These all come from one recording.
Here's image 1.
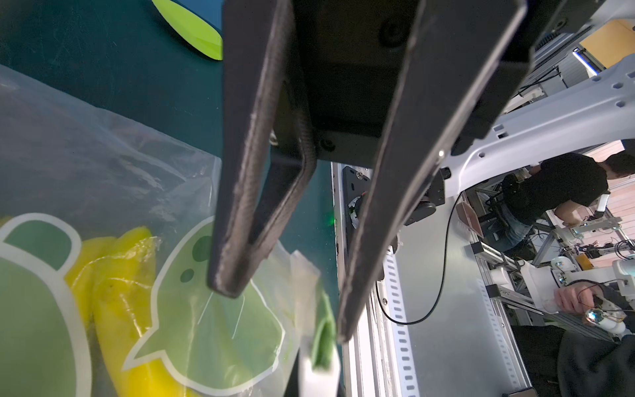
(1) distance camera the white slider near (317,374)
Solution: roughly 7.1 centimeters
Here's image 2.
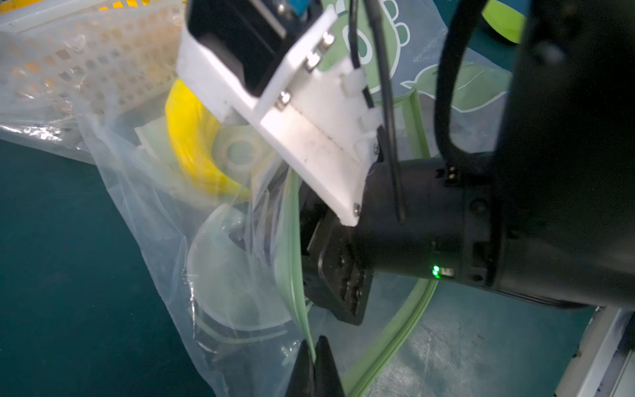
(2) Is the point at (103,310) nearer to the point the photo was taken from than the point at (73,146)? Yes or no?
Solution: yes
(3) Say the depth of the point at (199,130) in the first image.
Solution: roughly 26.7 centimeters
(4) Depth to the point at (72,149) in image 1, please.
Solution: roughly 18.8 centimeters
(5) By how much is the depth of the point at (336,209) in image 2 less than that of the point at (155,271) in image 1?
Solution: 7.7 centimeters
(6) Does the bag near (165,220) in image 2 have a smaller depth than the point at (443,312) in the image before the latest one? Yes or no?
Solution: yes
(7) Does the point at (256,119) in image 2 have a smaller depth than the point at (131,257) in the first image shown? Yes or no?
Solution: yes
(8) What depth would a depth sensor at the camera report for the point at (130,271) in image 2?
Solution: roughly 17.7 centimeters
